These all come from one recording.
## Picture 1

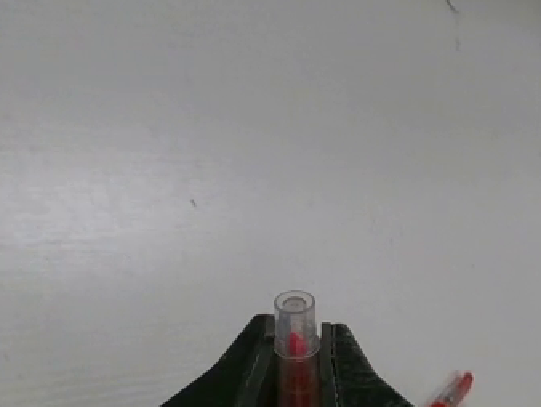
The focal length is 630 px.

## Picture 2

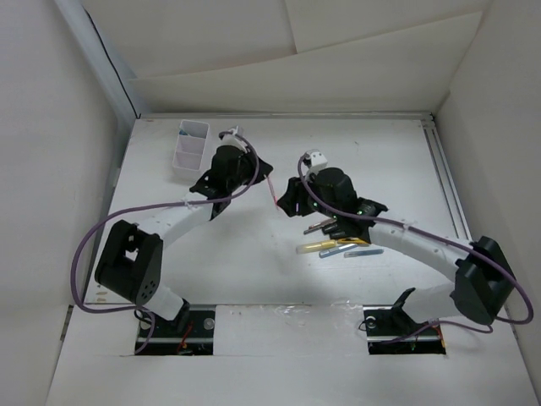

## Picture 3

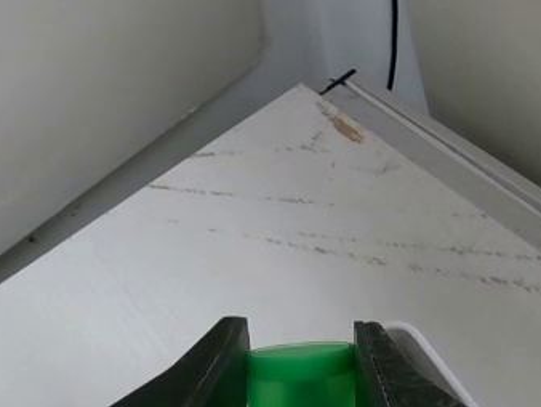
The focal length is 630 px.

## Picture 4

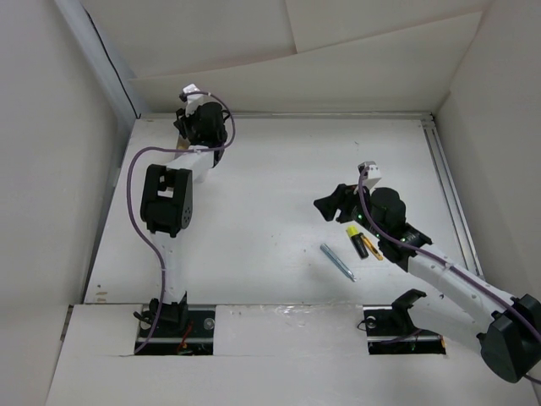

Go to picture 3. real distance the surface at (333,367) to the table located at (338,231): 24.6 cm
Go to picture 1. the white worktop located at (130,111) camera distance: 32.1 cm
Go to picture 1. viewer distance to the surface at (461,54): 49.4 cm
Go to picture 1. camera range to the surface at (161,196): 32.0 cm
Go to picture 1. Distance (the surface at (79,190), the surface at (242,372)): 21.2 cm
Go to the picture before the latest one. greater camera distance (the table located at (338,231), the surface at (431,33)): the surface at (431,33)
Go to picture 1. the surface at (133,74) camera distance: 32.6 cm
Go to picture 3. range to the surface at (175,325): 34.4 cm
